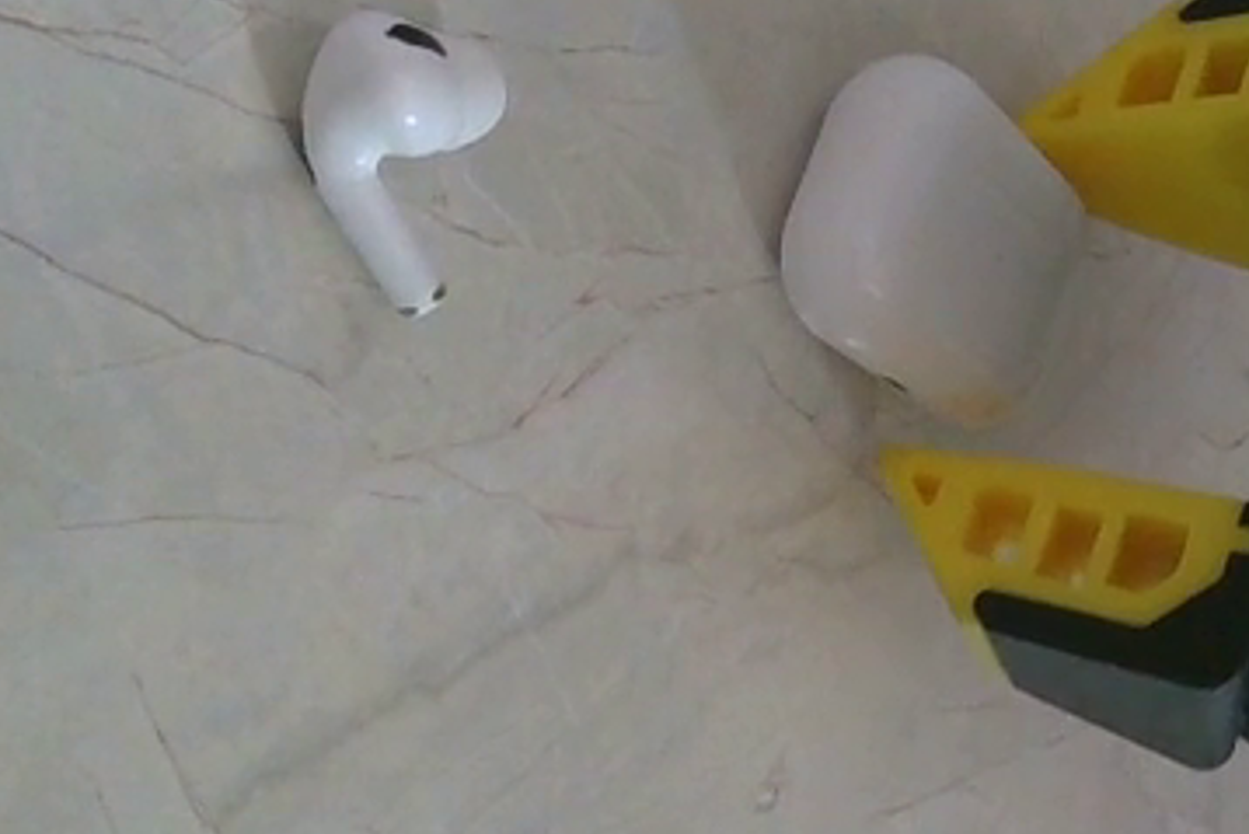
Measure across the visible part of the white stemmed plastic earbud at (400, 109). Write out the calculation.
Actual size: about 2.5 cm
Endpoints: (354, 249), (427, 31)
Size in the image = sqrt((427 - 354)^2 + (249 - 31)^2) = 230 px
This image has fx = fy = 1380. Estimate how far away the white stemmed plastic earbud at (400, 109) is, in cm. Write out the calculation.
Depth = focal length * actual size / size in the image = 1380 * 2.5 / 230 = 15.0 cm
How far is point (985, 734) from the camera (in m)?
0.264
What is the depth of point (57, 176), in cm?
13.2
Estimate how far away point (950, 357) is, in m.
0.207
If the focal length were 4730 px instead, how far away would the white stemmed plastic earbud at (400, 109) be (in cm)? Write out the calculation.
Depth = focal length * actual size / size in the image = 4730 * 2.5 / 230 = 51.4 cm
